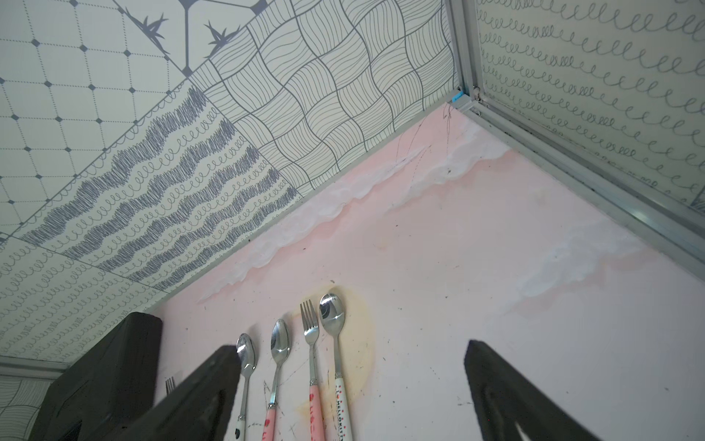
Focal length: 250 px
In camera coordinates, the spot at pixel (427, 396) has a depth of 24.4 cm.
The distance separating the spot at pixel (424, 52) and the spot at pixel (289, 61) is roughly 23.4 cm.
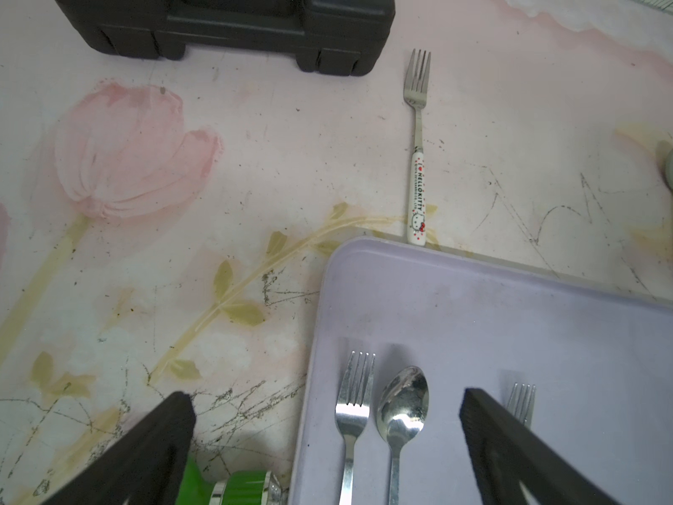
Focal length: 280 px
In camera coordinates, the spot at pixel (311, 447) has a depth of 19.0 cm.
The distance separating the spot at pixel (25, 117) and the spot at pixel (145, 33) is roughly 10.5 cm.
